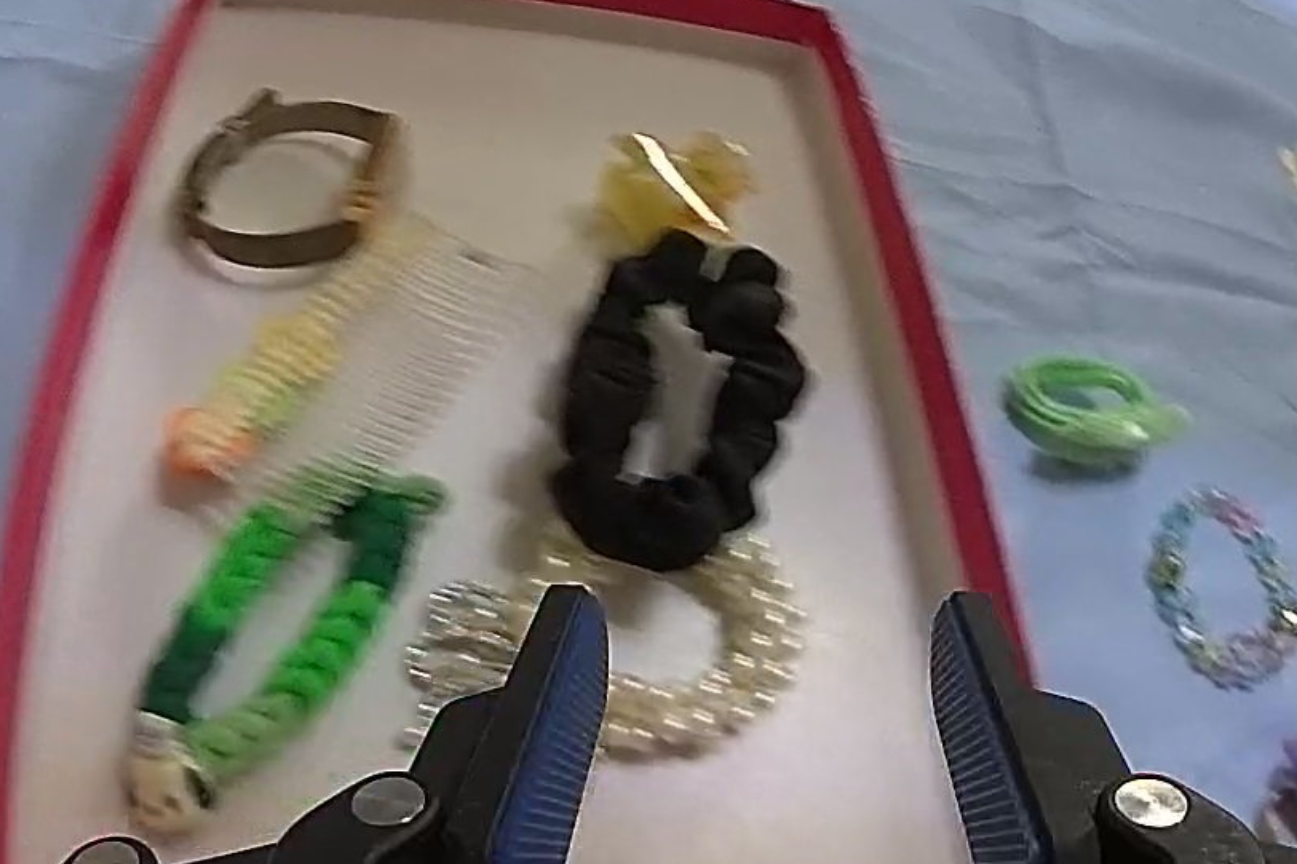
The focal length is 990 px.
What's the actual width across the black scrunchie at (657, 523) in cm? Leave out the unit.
5.0
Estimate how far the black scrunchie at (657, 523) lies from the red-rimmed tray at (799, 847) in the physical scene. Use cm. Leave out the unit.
7.6
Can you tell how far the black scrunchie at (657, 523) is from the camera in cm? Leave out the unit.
19.5
